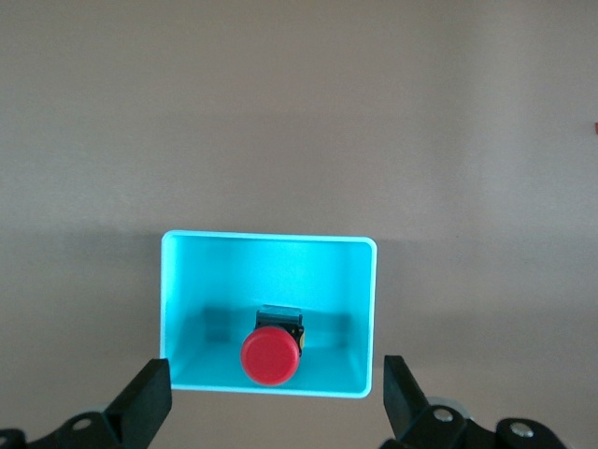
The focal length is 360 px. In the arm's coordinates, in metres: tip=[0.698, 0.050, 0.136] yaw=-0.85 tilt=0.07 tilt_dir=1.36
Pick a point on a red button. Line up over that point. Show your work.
Red button: at (272, 354)
Going straight down, the gripper lands at: (297, 295)
Error right in the picture ≈ -0.012 m
Error up in the picture ≈ -0.020 m
Picture right, in the arm's axes = (cos(yaw), sin(yaw)) = (cos(-0.85), sin(-0.85)) = (0.660, -0.751)
Picture up, in the arm's axes = (-sin(yaw), cos(yaw)) = (0.751, 0.660)
Move = error right × picture right + error up × picture up = -0.012 × (0.660, -0.751) + (-0.020) × (0.751, 0.660) = (-0.023, -0.004) m
Target = tip + move = (0.698, 0.050) + (-0.023, -0.004) = (0.675, 0.046) m
Length of the move = √((-0.023)² + (-0.004)²) = 0.023 m
Lined up before the move (within 0.02 m)? 0.023 ≥ 0.02, so no
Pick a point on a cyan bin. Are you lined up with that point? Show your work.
Cyan bin: at (175, 309)
Going straight down, the gripper lands at: (297, 295)
Error right in the picture ≈ -0.083 m
Error up in the picture ≈ 0.004 m
Picture right, in the arm's axes = (cos(yaw), sin(yaw)) = (cos(-0.85), sin(-0.85)) = (0.660, -0.751)
Picture up, in the arm's axes = (-sin(yaw), cos(yaw)) = (0.751, 0.660)
Move = error right × picture right + error up × picture up = -0.083 × (0.660, -0.751) + 0.004 × (0.751, 0.660) = (-0.052, 0.065) m
Target = tip + move = (0.698, 0.050) + (-0.052, 0.065) = (0.646, 0.115) m
Length of the move = √((-0.052)² + 0.065²) = 0.083 m
Lined up (within 0.02 m)? 0.083 ≥ 0.02, so no
